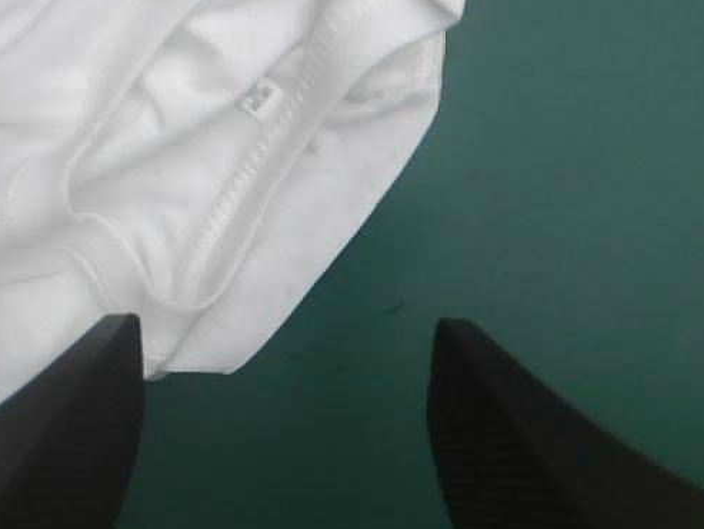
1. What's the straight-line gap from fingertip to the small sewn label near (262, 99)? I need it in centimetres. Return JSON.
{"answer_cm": 15.5}
